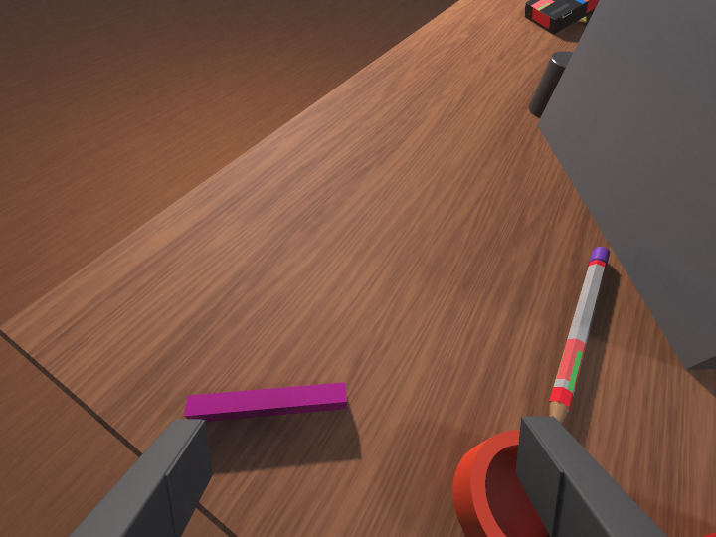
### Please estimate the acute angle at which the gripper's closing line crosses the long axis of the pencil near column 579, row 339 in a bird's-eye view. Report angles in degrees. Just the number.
57

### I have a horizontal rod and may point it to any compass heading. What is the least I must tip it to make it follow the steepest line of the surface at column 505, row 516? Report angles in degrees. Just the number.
0

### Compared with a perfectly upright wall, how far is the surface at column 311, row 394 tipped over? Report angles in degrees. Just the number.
90

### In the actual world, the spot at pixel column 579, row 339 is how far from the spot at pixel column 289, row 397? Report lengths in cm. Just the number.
13.9

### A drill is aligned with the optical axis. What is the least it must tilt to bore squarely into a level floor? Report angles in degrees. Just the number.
37

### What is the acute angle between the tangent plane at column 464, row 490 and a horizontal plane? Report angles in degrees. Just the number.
90

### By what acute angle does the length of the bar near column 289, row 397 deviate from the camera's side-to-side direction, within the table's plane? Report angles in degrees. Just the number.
6

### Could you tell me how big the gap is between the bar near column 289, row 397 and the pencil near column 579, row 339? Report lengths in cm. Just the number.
8.5

